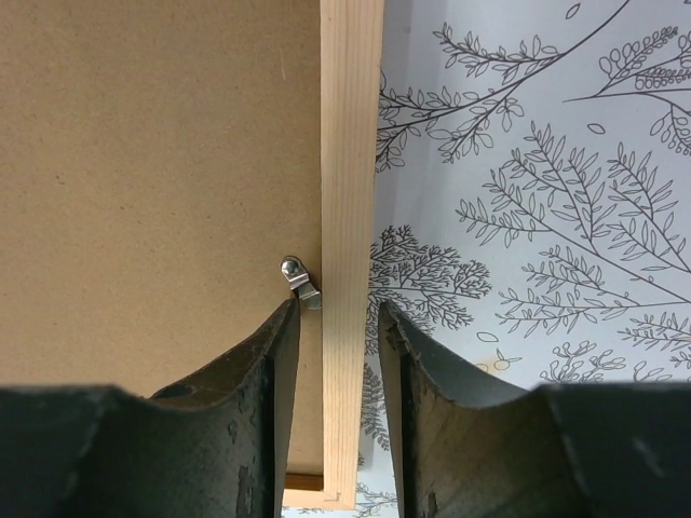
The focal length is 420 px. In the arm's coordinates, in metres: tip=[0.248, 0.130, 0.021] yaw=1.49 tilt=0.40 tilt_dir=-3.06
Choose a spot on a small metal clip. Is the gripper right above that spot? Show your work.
Small metal clip: pixel (294, 270)
Spot straight below the gripper: (337, 310)
Offset right in the image ≈ -0.015 m
Offset up in the image ≈ 0.014 m
Image right, in the arm's axes = (cos(yaw), sin(yaw)) = (cos(1.49), sin(1.49)) = (0.081, 0.997)
Image up, in the arm's axes = (-sin(yaw), cos(yaw)) = (-0.997, 0.081)
Move = offset right · image right + offset up · image up = -0.015 · (0.081, 0.997) + 0.014 · (-0.997, 0.081) = (-0.015, -0.014) m
Target = tip + move = (0.248, 0.130) + (-0.015, -0.014) = (0.233, 0.116) m
Distance to move = √((-0.015)² + (-0.014)²) = 0.021 m
Lined up (within 0.02 m)? 0.021 ≥ 0.02, so no
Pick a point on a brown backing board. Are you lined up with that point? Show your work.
Brown backing board: pixel (159, 140)
Spot straight below the gripper: (337, 310)
Offset right in the image ≈ -0.055 m
Offset up in the image ≈ 0.058 m
Image right, in the arm's axes = (cos(yaw), sin(yaw)) = (cos(1.49), sin(1.49)) = (0.081, 0.997)
Image up, in the arm's axes = (-sin(yaw), cos(yaw)) = (-0.997, 0.081)
Move = offset right · image right + offset up · image up = -0.055 · (0.081, 0.997) + 0.058 · (-0.997, 0.081) = (-0.062, -0.050) m
Target = tip + move = (0.248, 0.130) + (-0.062, -0.050) = (0.186, 0.080) m
Distance to move = √((-0.062)² + (-0.050)²) = 0.080 m
Lined up (within 0.02 m)? 0.080 ≥ 0.02, so no
